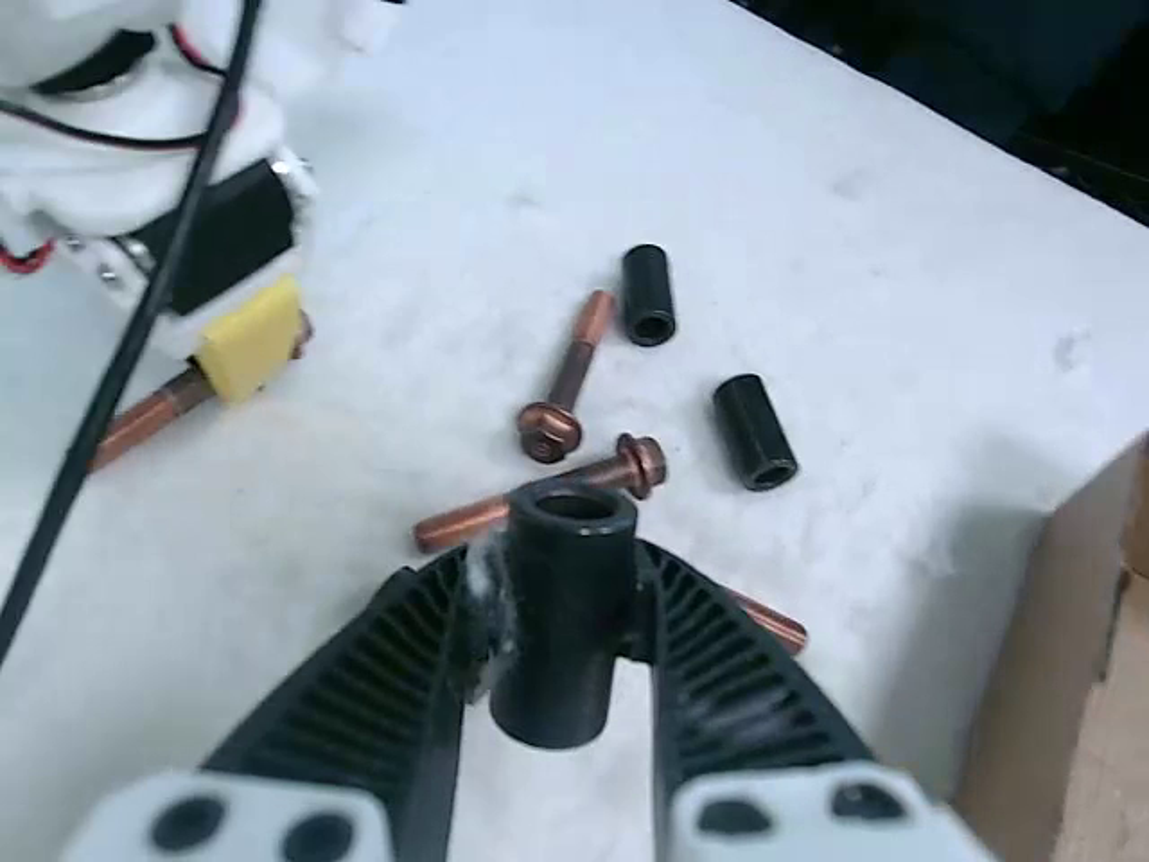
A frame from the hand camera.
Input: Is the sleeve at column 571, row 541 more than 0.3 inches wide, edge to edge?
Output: yes
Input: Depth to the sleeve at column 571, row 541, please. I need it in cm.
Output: approximately 11.6 centimetres
